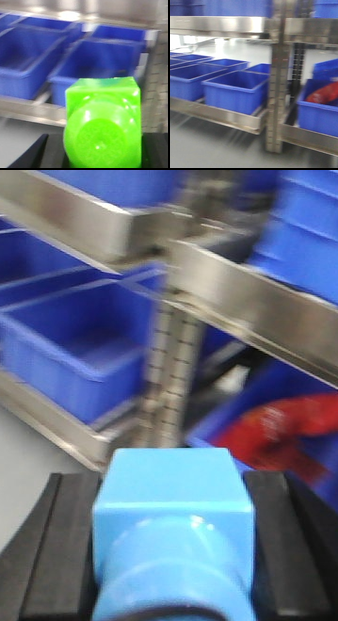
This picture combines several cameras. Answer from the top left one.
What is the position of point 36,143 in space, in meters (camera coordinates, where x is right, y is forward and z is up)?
(-0.021, 0.115, -0.027)

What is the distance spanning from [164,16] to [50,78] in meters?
0.570

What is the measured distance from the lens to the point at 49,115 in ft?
4.028

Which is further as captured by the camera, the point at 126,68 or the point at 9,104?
the point at 126,68

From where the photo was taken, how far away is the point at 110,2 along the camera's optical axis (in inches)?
30.58

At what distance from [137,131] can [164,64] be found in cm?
83.2

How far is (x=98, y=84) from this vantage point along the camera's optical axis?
120 mm

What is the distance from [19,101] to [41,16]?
1.779ft

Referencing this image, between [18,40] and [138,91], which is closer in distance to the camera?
[138,91]

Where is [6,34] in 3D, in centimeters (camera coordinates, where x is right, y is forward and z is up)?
(-48.2, 159.6, 31.1)

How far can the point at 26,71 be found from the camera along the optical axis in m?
1.201

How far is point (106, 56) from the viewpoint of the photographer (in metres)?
1.516

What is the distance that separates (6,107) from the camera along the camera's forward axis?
4.320 feet

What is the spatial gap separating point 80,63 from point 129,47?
31.1cm

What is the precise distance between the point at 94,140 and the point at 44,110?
1.156 meters

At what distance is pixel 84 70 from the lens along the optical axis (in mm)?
1544

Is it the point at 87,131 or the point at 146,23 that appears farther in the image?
the point at 146,23

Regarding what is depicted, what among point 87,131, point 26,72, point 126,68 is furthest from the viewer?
point 126,68

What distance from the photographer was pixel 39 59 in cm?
128.4

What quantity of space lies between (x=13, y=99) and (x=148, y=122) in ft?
2.208

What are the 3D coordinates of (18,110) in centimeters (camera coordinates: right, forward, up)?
(-32.5, 128.4, -13.1)

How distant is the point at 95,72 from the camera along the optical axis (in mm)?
1540

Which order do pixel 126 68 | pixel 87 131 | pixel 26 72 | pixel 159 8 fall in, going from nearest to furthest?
pixel 87 131, pixel 159 8, pixel 26 72, pixel 126 68
